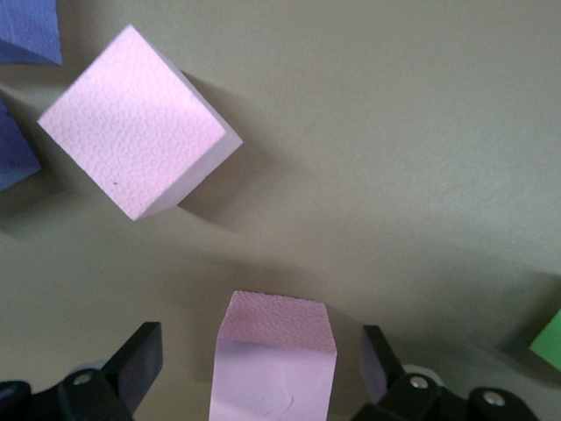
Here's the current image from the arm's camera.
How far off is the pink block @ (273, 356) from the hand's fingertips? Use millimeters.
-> 9 millimeters.
